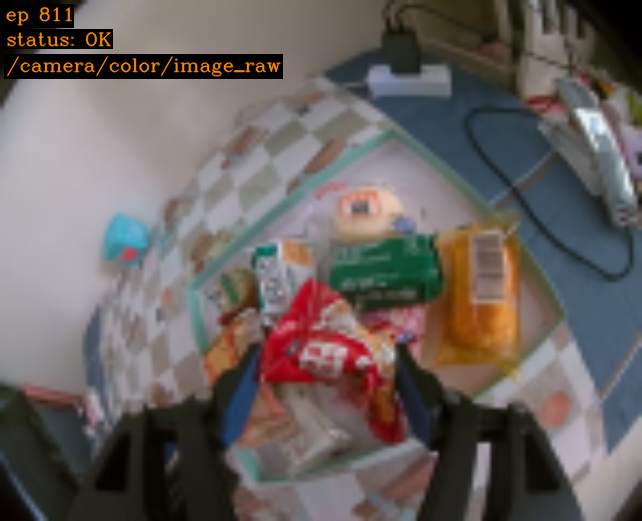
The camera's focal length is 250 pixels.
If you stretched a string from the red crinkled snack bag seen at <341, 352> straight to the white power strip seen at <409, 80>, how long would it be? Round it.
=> Roughly 0.34 m
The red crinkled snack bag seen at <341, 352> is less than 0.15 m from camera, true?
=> Yes
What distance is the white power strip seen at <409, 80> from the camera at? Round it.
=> Roughly 0.23 m
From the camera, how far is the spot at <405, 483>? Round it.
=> Roughly 0.15 m
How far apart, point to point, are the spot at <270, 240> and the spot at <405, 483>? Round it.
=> Roughly 0.27 m
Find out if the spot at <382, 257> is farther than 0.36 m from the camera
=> No
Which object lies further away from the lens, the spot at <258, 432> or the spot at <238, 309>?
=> The spot at <238, 309>
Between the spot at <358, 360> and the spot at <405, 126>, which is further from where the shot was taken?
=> The spot at <405, 126>
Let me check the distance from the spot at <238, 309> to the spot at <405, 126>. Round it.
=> Roughly 0.28 m
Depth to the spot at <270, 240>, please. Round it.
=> Roughly 0.26 m
